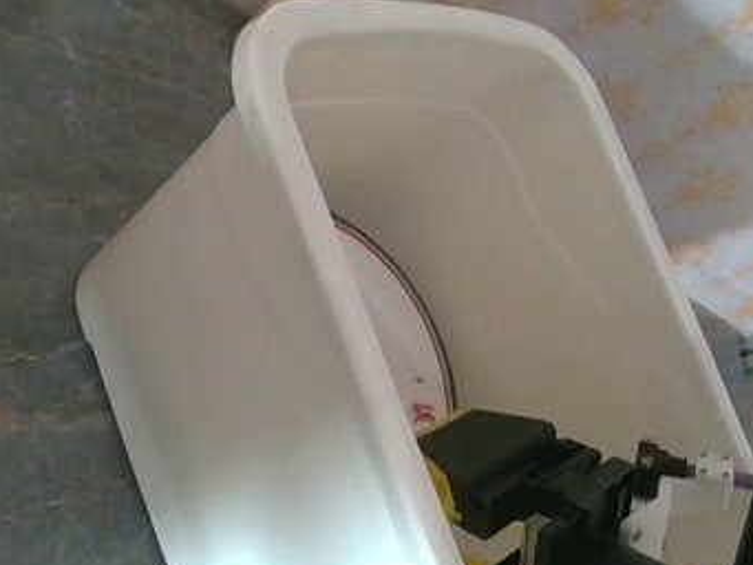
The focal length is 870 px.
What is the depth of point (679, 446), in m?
0.41
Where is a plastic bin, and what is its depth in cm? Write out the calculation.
Pixel: (444, 129)
Opposite edges: (159, 537), (703, 340)
Span in the image = √((703 - 159)² + (537 - 340)²) = 579 px
Real span ≈ 26.5 cm
Depth = focal length × real span / span in the image = 870 × 26.5 / 579 = 39.8 cm
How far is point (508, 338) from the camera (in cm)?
46.6
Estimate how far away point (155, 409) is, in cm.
37.0
